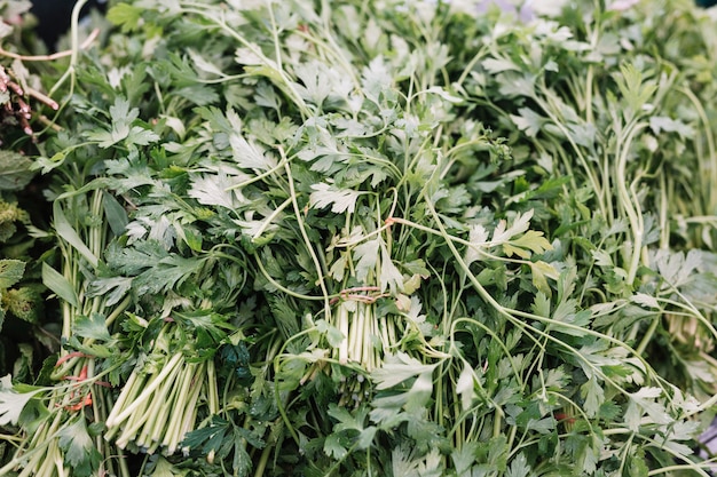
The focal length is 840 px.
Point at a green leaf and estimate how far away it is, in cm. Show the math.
Location: (71, 235)
Edges: (53, 204), (95, 267)
Size in pixels = √((95 − 53)² + (267 − 204)²) = 76 px
Actual size ≈ 6.1 cm
Depth = focal length × actual size ÷ size in pixels = 840 × 6.1 ÷ 76 = 67.4 cm
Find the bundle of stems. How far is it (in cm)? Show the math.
Location: (163, 396)
Edges: (132, 446), (186, 335)
Size in pixels = √((186 − 132)² + (446 − 335)²) = 123 px
Actual size ≈ 8.9 cm
Depth = focal length × actual size ÷ size in pixels = 840 × 8.9 ÷ 123 = 60.8 cm
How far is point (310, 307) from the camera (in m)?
0.65
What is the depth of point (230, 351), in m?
0.62
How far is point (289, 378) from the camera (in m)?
0.58
